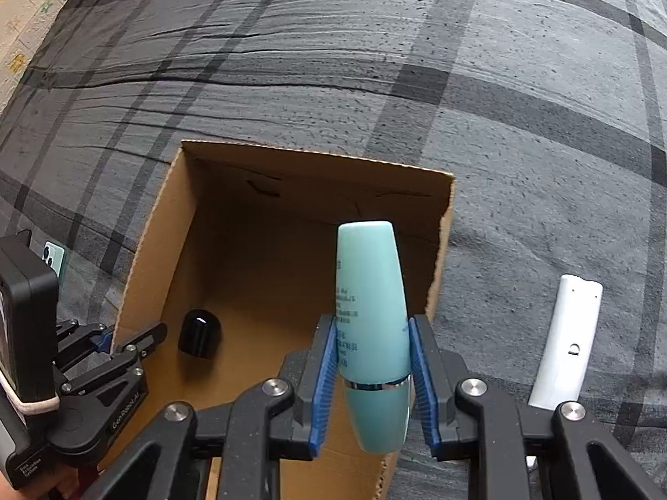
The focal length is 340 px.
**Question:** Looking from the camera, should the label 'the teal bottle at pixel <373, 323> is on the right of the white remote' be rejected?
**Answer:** yes

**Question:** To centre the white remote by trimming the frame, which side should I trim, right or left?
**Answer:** left

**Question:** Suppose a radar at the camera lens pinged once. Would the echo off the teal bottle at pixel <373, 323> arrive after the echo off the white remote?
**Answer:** no

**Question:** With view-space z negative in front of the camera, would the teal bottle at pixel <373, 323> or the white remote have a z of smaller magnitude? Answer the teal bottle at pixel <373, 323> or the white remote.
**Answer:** the teal bottle

